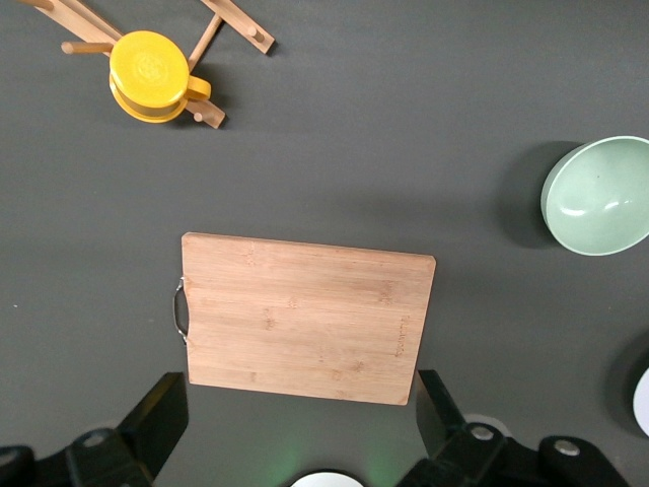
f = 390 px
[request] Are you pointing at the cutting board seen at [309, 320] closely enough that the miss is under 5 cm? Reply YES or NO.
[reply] NO
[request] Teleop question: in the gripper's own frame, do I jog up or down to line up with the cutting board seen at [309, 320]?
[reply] You'd move down.
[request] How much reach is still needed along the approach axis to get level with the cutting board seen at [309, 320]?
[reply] Looks like 37.3 cm.
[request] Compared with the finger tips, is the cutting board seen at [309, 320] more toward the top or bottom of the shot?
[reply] The cutting board seen at [309, 320] is nearer the top of the shot than the finger tips.
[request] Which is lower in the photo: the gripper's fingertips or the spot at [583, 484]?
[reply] The spot at [583, 484] is lower in the photo.
